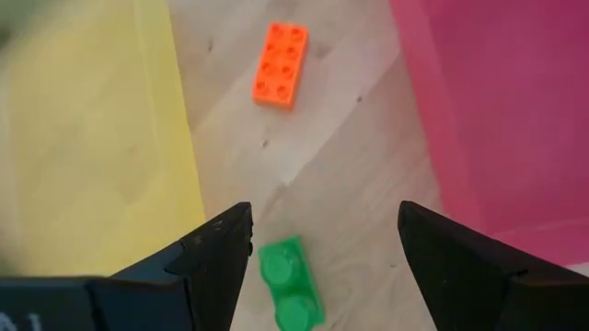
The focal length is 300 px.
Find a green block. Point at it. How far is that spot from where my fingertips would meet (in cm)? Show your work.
Where the fingertips would meet: pixel (324, 220), depth ≈ 11.0 cm
Green block: pixel (290, 284), depth ≈ 19.8 cm
Forward = object depth − fingertip depth = 19.8 − 11.0 = 8.8 cm
Right of the fingertips ≈ -1.4 cm
Down from the fingertips ≈ 5.8 cm
Distance = √(forward² + right² + down²) = √(8.8² + (-1.4)² + 5.8²) = 10.6 cm
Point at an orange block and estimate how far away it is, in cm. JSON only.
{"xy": [281, 75], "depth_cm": 22.9}
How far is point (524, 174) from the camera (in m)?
0.22
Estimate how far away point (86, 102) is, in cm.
26.5
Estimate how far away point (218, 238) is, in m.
0.08
